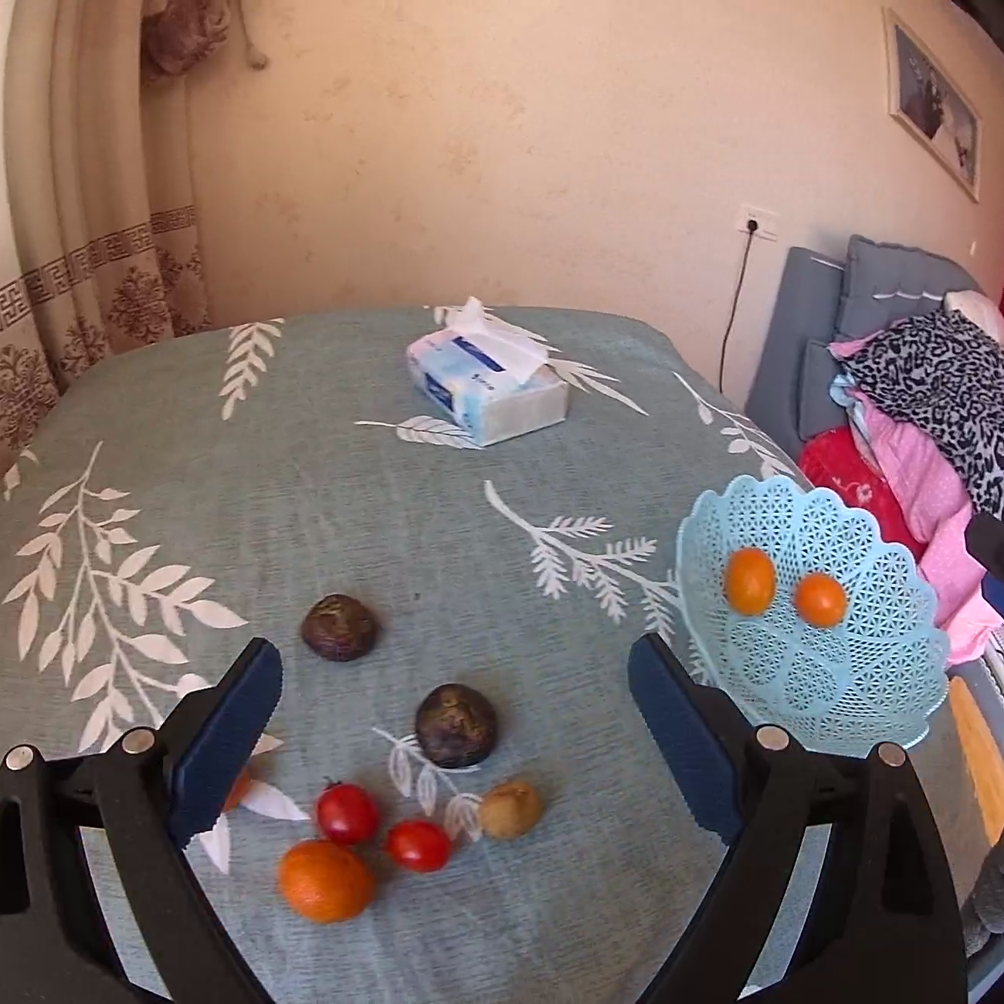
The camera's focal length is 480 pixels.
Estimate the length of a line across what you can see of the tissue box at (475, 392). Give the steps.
True span ≈ 14.5 cm
Edge pixels: (408, 367), (556, 422)
Span in the image = √((556 − 408)² + (422 − 367)²) = 158 px
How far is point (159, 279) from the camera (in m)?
0.62
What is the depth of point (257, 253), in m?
0.93
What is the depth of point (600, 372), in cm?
48.9
